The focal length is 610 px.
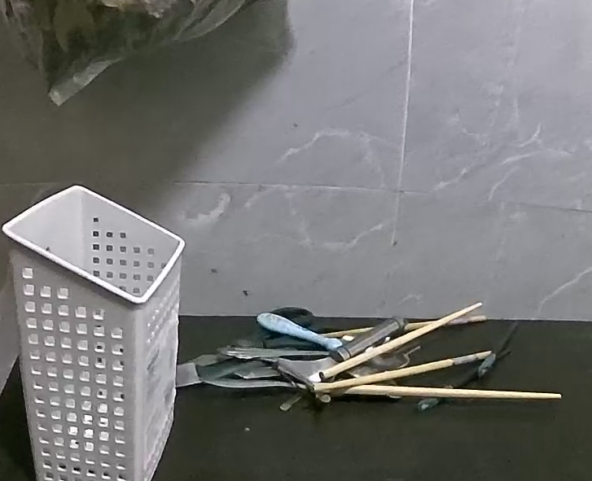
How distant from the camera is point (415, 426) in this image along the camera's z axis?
0.47m

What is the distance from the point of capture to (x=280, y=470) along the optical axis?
1.282 feet

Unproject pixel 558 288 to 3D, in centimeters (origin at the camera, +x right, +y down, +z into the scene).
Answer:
(33.1, 4.8, 71.3)

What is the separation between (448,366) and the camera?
55.9 centimetres

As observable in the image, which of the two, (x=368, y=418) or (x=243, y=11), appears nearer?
(x=368, y=418)

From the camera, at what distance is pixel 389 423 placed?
464 mm

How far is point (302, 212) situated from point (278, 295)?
0.301ft

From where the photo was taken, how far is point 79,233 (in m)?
0.40

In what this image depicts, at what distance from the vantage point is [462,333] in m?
0.65

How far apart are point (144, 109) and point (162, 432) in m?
0.31

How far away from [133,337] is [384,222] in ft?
1.28

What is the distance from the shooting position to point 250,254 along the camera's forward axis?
2.038 feet

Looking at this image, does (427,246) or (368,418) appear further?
(427,246)

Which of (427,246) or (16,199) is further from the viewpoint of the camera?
(427,246)

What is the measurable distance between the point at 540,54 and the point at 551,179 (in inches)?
5.61

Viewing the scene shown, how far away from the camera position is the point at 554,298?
28.20 inches

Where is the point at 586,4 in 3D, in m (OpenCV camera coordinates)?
(0.349, -0.282, 0.620)
